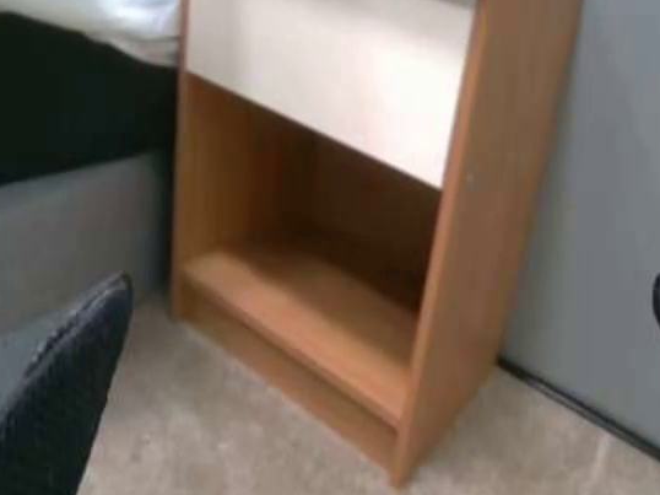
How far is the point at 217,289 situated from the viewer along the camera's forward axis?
67.8cm

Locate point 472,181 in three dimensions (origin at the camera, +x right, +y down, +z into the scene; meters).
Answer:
(0.123, -0.043, 0.512)

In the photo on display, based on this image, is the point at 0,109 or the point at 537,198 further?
the point at 537,198

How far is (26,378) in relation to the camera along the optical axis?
85 mm

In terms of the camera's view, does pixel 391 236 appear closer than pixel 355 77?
No

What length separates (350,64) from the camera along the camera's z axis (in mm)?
525

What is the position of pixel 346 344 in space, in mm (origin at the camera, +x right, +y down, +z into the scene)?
(18, 80, 650)

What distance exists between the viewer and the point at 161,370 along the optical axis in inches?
25.47

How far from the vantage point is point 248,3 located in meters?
0.573

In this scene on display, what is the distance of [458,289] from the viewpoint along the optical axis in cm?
55.9

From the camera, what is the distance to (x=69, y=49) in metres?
0.543

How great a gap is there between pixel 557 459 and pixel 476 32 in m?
0.396

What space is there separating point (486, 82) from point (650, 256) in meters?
0.305

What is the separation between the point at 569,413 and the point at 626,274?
15.2 centimetres

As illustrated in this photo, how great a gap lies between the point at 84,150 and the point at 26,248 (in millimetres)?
91

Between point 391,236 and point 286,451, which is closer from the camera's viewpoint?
point 286,451

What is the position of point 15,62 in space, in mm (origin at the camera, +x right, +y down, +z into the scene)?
(-265, -117, 508)

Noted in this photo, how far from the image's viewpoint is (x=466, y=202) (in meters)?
0.514

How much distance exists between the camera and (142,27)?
0.577 meters

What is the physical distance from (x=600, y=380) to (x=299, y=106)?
0.439 meters

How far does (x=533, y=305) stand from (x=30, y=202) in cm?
56.5
